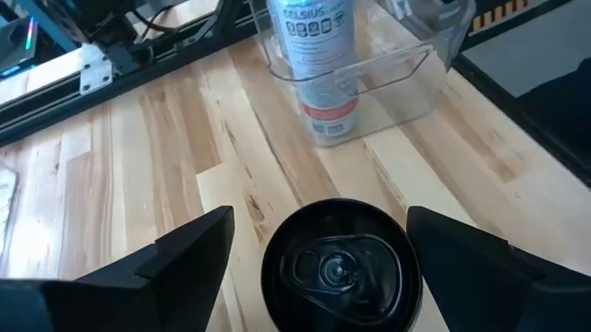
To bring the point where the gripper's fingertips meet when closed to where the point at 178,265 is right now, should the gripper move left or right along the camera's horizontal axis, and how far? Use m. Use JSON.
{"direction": "left", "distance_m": 0.037}

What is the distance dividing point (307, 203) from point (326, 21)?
0.16 m

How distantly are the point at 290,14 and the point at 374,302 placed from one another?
0.18m

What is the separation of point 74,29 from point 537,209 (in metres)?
0.53

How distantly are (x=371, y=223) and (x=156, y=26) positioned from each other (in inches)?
19.69

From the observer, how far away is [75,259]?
31.1 cm

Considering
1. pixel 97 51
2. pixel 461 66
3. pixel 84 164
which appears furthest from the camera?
pixel 97 51

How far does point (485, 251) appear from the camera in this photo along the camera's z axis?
71mm

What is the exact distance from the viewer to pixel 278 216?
0.29m

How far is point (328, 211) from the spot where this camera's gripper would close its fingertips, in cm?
0.6

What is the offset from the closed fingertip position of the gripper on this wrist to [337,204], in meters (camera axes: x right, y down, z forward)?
(0.005, -0.005, 0.005)

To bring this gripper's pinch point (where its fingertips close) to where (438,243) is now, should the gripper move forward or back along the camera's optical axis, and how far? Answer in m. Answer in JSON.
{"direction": "back", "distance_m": 0.022}

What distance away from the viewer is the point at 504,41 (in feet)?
4.86

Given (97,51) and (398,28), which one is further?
(97,51)

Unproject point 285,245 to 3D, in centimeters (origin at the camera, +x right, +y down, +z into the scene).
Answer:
(-0.4, 3.0, 11.5)

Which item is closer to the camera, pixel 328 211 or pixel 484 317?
pixel 484 317

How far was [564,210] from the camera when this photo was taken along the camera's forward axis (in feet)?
0.78

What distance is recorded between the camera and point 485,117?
0.971 ft

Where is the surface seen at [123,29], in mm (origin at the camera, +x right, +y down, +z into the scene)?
(-232, -186, 395)

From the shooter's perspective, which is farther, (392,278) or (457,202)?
(457,202)

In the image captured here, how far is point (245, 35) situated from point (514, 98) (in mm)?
356

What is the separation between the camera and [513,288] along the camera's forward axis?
0.202 feet

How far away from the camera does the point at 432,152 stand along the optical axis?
289 mm

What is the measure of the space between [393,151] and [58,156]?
0.43 meters

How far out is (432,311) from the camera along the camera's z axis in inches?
8.74

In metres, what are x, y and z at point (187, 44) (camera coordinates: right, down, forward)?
(-0.159, -0.180, 0.431)

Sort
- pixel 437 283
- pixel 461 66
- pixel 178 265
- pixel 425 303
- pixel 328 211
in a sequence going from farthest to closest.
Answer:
1. pixel 461 66
2. pixel 425 303
3. pixel 328 211
4. pixel 437 283
5. pixel 178 265
